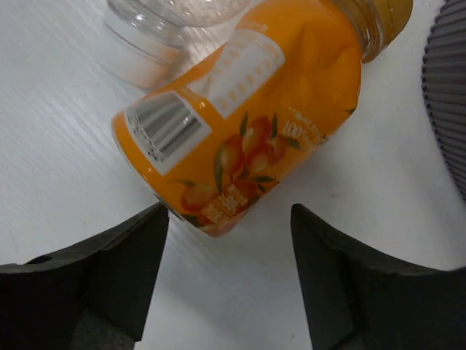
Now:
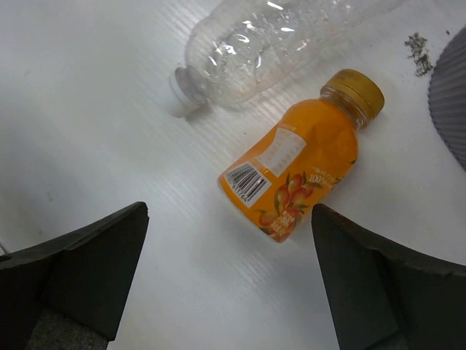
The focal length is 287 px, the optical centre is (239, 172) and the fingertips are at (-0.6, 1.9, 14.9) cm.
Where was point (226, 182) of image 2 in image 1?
[123, 122]
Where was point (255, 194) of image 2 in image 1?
[178, 148]
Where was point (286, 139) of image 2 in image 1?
[249, 47]
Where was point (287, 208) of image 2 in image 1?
[236, 181]
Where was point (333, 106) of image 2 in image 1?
[334, 5]
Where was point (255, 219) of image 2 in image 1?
[173, 198]
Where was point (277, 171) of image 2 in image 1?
[225, 107]
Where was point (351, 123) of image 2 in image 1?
[358, 41]
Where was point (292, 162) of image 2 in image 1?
[255, 91]
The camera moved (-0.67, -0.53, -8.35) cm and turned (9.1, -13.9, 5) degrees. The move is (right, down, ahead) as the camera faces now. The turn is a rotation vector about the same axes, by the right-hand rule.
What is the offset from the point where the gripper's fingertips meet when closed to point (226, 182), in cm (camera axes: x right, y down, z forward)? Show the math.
Match in image 1: (123, 122)
Lens distortion: small
Without the rotation = (123, 122) rotated by (-9.1, 13.9, -5) degrees = (197, 177)
Parallax in x = 197 − 226 = -29 px
Pixels from centre = 197 − 239 = -42 px
Depth = (focal length × move right − pixels from centre × move ahead) ÷ parallax = (287 × (-0.67) − (-42) × (-8.35)) ÷ (-29) = (-192.29 − 350.7) ÷ (-29) = -542.99 ÷ (-29) = 18.7 cm
Right of the camera = (x − centre x) × depth ÷ focal length = (226 − 239) × 18.7 ÷ 287 = -0.8 cm
Down from the camera = (y − centre y) × depth ÷ focal length = (182 − 172) × 18.7 ÷ 287 = 0.7 cm
Offset = (right, down, depth) − fingertips = (-0.8, 0.7, 18.7) − (-0.6, 1.9, 14.9) = (-0.2, -1.2, 3.8) cm
Would closing now pinch that exact spot? no
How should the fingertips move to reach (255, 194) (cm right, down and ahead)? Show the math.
Match in image 1: (178, 148)
Lens distortion: small
Without the rotation = (178, 148) rotated by (-9.1, 13.9, -5) degrees = (249, 196)
Parallax in x = 249 − 255 = -6 px, too small to triangulate
Depth by eye ≈ 16.7 cm
Right of the camera = (x − centre x) × depth ÷ focal length = (255 − 239) × 16.7 ÷ 287 = 0.9 cm
Down from the camera = (y − centre y) × depth ÷ focal length = (194 − 172) × 16.7 ÷ 287 = 1.3 cm
Offset = (right, down, depth) − fingertips = (0.9, 1.3, 16.7) − (-0.6, 1.9, 14.9) = (1.5, -0.6, 1.8) cm
Would closing now pinch that exact spot? no
